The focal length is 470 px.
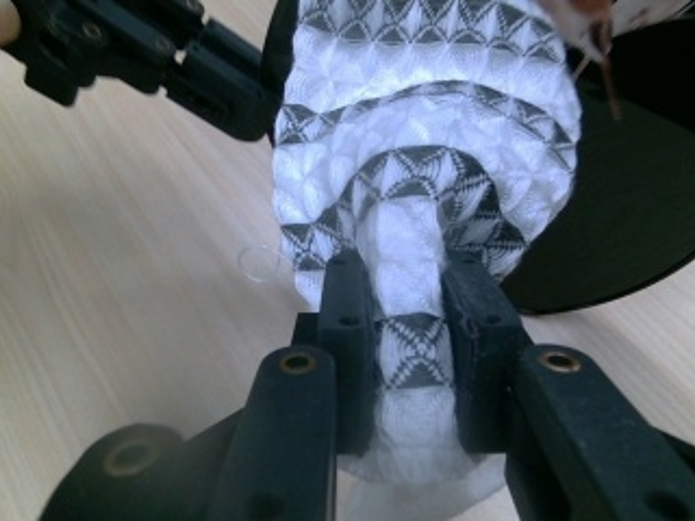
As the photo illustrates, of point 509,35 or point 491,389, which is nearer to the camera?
point 491,389

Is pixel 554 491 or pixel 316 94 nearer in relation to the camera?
pixel 554 491

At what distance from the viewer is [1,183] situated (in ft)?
0.97

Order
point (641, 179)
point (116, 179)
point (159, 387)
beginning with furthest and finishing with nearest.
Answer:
1. point (116, 179)
2. point (159, 387)
3. point (641, 179)

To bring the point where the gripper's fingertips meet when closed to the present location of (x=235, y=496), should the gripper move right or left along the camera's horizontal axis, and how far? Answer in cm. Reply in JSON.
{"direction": "left", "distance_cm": 2.3}

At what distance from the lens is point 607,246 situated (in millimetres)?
195

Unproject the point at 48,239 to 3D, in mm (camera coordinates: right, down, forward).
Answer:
(-176, -12, 280)

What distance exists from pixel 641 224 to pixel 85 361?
0.881 ft

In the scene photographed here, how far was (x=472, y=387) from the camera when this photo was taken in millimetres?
75

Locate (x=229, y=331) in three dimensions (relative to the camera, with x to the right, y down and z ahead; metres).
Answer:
(-0.063, 0.038, 0.255)

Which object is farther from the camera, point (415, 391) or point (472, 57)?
point (472, 57)

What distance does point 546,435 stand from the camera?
0.197ft

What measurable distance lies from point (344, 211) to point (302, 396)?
0.05 metres

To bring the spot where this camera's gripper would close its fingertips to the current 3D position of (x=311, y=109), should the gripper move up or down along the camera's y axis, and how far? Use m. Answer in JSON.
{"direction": "up", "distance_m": 0.041}

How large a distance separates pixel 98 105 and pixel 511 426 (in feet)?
1.14

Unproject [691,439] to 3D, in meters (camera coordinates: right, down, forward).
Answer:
(0.173, 0.090, 0.232)

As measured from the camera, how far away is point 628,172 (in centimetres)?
16.8

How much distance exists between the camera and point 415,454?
7.9 centimetres

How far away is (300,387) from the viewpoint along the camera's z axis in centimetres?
6.4

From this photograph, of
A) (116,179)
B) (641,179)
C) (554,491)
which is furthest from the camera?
(116,179)

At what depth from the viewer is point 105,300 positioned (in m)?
0.26

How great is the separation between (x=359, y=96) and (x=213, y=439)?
0.254ft

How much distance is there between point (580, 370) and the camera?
0.215 ft

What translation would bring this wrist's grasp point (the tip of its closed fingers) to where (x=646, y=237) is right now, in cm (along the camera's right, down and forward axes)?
(10.9, -1.6, 7.4)

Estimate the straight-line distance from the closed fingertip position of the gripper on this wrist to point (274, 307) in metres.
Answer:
0.16

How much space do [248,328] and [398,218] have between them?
0.602 ft
